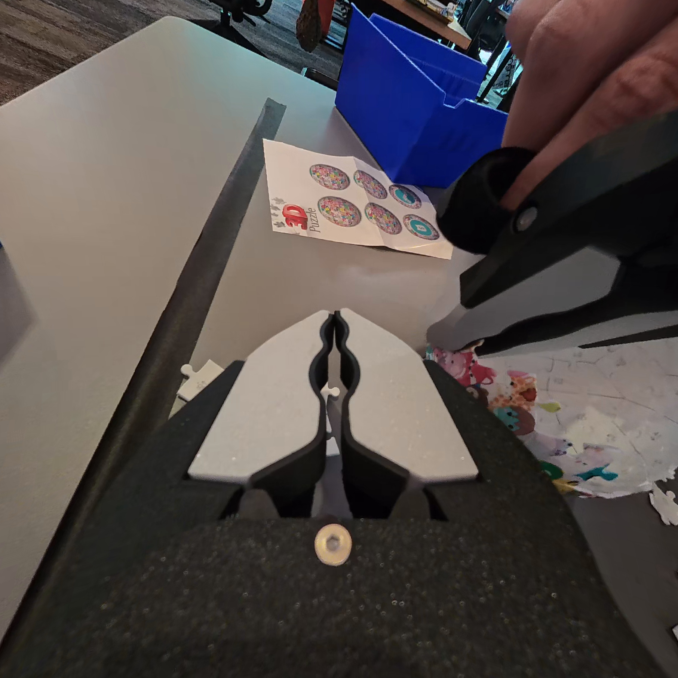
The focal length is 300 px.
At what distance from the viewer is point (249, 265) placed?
0.724 feet

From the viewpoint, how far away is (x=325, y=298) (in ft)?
0.757

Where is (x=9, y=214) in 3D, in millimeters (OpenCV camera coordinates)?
(-193, -73, 175)

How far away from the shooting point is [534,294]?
0.306 feet

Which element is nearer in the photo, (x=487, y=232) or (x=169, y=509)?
(x=169, y=509)

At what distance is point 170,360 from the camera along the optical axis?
16.5 centimetres

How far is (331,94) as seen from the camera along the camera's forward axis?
463 mm

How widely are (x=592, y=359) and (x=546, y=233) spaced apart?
0.074m

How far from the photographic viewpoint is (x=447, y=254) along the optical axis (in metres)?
0.328

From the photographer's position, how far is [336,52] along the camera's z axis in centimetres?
287.2

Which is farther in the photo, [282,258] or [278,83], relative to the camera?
[278,83]

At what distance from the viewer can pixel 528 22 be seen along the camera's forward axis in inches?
3.41

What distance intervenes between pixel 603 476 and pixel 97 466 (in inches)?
8.16

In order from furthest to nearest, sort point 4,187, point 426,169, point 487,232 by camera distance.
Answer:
point 426,169 > point 4,187 > point 487,232

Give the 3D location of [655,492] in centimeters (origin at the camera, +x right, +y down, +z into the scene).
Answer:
(25.4, 12.3, 24.4)

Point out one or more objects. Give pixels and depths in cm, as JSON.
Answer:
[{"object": "grey table", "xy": [95, 178], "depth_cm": 21.2}, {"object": "blue bin", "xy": [402, 104], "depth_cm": 33.0}, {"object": "folded instruction sheet", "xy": [352, 205], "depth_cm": 31.3}, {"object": "dark seam strip", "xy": [196, 287], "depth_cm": 19.5}]

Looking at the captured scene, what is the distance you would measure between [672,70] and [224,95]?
407mm

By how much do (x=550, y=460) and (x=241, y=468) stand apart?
12.1 centimetres
